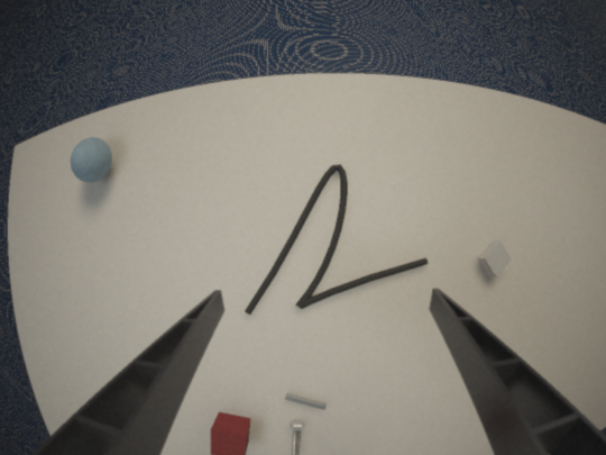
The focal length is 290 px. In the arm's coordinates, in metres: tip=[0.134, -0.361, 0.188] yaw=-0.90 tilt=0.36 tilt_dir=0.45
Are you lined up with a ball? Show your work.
Ball: at (91, 160)
Where the gripper would land: (314, 273)
Offset right in the picture ≈ -0.194 m
Offset up in the picture ≈ 0.100 m
Picture right, in the arm's axes = (cos(yaw), sin(yaw)) = (cos(-0.90), sin(-0.90)) = (0.622, -0.783)
Picture up, in the arm's axes = (-sin(yaw), cos(yaw)) = (0.783, 0.622)
Move = offset right × picture right + offset up × picture up = -0.194 × (0.622, -0.783) + 0.100 × (0.783, 0.622) = (-0.042, 0.214) m
Goal = tip + move = (0.134, -0.361) + (-0.042, 0.214) = (0.092, -0.147) m
Length of the move = √((-0.042)² + 0.214²) = 0.218 m
Lined up (within 0.02 m)? 0.218 ≥ 0.02, so no
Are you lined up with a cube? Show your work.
Cube: at (230, 436)
Where the gripper would land: (314, 273)
Offset right in the picture ≈ -0.075 m
Offset up in the picture ≈ -0.137 m
Picture right, in the arm's axes = (cos(yaw), sin(yaw)) = (cos(-0.90), sin(-0.90)) = (0.622, -0.783)
Picture up, in the arm's axes = (-sin(yaw), cos(yaw)) = (0.783, 0.622)
Move = offset right × picture right + offset up × picture up = -0.075 × (0.622, -0.783) + (-0.137) × (0.783, 0.622) = (-0.154, -0.026) m
Goal = tip + move = (0.134, -0.361) + (-0.154, -0.026) = (-0.020, -0.387) m
Length of the move = √((-0.154)² + (-0.026)²) = 0.156 m
Lined up (within 0.02 m)? 0.156 ≥ 0.02, so no
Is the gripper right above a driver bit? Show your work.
Driver bit: at (305, 401)
Where the gripper would land: (314, 273)
Offset right in the picture ≈ -0.009 m
Offset up in the picture ≈ -0.114 m
Picture right, in the arm's axes = (cos(yaw), sin(yaw)) = (cos(-0.90), sin(-0.90)) = (0.622, -0.783)
Picture up, in the arm's axes = (-sin(yaw), cos(yaw)) = (0.783, 0.622)
Move = offset right × picture right + offset up × picture up = -0.009 × (0.622, -0.783) + (-0.114) × (0.783, 0.622) = (-0.095, -0.064) m
Goal = tip + move = (0.134, -0.361) + (-0.095, -0.064) = (0.039, -0.425) m
Length of the move = √((-0.095)² + (-0.064)²) = 0.115 m
Lined up (within 0.02 m)? 0.115 ≥ 0.02, so no
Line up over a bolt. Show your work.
Bolt: at (296, 437)
Where the gripper would land: (314, 273)
Offset right in the picture ≈ -0.018 m
Offset up in the picture ≈ -0.153 m
Picture right, in the arm's axes = (cos(yaw), sin(yaw)) = (cos(-0.90), sin(-0.90)) = (0.622, -0.783)
Picture up, in the arm's axes = (-sin(yaw), cos(yaw)) = (0.783, 0.622)
Move = offset right × picture right + offset up × picture up = -0.018 × (0.622, -0.783) + (-0.153) × (0.783, 0.622) = (-0.131, -0.081) m
Goal = tip + move = (0.134, -0.361) + (-0.131, -0.081) = (0.003, -0.442) m
Length of the move = √((-0.131)² + (-0.081)²) = 0.154 m
Lined up already (within 0.02 m)? 0.154 ≥ 0.02, so no
